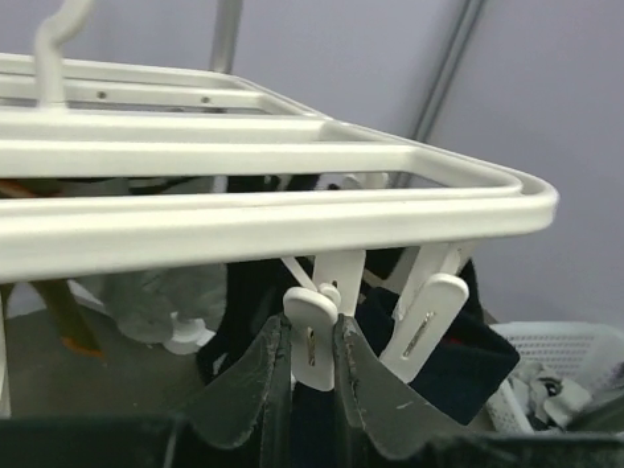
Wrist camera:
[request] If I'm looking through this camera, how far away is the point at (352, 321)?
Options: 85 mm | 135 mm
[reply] 135 mm
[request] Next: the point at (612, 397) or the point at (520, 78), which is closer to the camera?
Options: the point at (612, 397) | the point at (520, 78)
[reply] the point at (612, 397)
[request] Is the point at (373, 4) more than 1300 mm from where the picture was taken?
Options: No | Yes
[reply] No
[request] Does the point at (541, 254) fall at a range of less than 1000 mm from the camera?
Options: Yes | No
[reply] Yes
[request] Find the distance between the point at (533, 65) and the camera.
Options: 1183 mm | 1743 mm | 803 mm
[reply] 803 mm
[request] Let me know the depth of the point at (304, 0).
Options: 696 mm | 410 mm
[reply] 696 mm
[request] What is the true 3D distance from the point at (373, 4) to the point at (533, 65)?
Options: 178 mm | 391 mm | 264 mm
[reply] 264 mm
